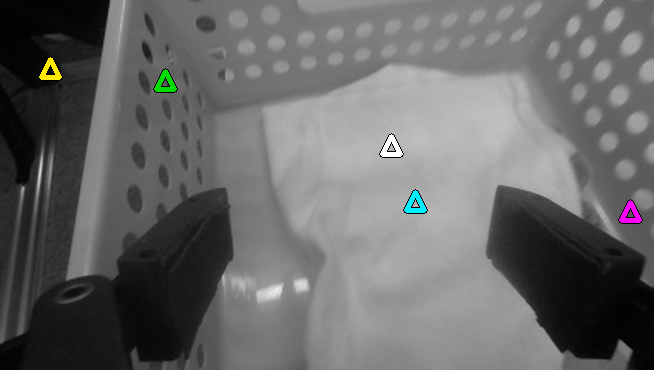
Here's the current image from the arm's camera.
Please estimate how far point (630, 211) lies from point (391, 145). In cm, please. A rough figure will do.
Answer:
11 centimeters.
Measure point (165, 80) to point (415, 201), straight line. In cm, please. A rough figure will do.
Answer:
12 centimeters.
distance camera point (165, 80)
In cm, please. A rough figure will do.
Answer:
13 centimeters.
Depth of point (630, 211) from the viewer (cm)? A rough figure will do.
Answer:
15 centimeters.
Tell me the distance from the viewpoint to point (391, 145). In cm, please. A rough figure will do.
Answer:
17 centimeters.
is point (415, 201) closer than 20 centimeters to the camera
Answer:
Yes.
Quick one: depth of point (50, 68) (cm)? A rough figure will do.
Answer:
102 centimeters.
